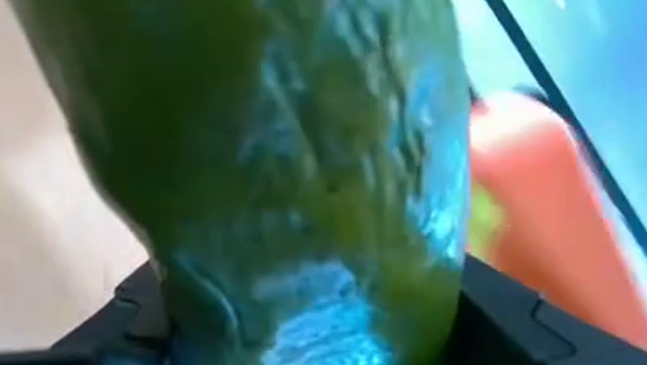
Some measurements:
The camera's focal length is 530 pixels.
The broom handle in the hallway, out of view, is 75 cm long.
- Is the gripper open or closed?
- Open, with its fingers apart.
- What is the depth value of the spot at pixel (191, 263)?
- Around 6 cm.
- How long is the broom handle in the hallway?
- The broom handle is 75 cm long.
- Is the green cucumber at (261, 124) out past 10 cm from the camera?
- No
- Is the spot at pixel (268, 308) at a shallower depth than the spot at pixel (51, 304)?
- Yes
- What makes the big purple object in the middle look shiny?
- It's green, not purple.
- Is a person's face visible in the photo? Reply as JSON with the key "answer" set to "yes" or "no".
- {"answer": "no"}
